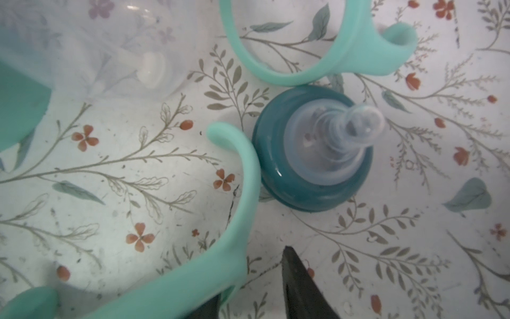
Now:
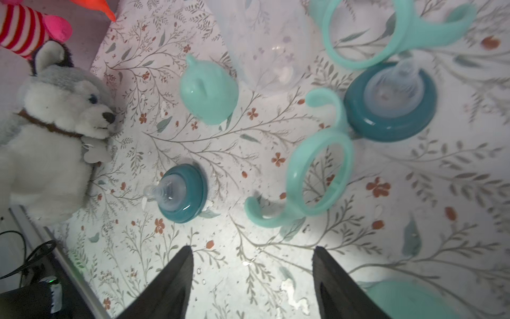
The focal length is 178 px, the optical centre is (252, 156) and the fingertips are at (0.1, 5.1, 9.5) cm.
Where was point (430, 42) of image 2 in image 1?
[372, 68]
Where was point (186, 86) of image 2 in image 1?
out of view
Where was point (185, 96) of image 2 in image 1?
out of view
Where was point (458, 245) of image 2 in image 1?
out of view
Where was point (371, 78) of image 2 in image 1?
[297, 109]
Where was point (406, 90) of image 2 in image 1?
[347, 154]
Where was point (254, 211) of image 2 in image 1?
out of view
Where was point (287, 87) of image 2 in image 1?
[158, 92]
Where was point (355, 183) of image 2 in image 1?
[269, 273]
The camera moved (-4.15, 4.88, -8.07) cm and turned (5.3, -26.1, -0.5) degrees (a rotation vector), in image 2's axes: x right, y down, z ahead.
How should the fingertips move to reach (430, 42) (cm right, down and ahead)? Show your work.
In image 1: (372, 68)
Lens distortion: small
Corrected for the turn = (372, 68) rotated by (-5.3, 26.1, 0.5) degrees = (546, 42)
Shift in x = 546 − 430 = 116 px
Pixels from centre = 546 − 252 = 294 px
Depth = (focal length × move right − pixels from centre × move ahead) ÷ shift = (178 × (-4.15) − 294 × (-8.07)) ÷ 116 = (-738.7 − (-2372.58)) ÷ 116 = 1633.88 ÷ 116 = 14.1 cm
Right of the camera ≈ 14.1 cm
Down from the camera ≈ -8.4 cm
Offset = (right, down, depth) − fingertips = (14.1, -8.4, 14.1) − (0.1, 5.1, 9.5) = (14.0, -13.5, 4.6) cm
Would the fingertips close on that exact spot? no
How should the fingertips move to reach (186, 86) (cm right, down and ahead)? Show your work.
In image 1: out of view, so can't triangulate
Estimated depth ≈ 20.0 cm
Right of the camera ≈ -7.5 cm
Down from the camera ≈ -7.3 cm
Offset = (right, down, depth) − fingertips = (-7.5, -7.3, 20.0) − (0.1, 5.1, 9.5) = (-7.6, -12.4, 10.5) cm
Would the fingertips close on that exact spot? no
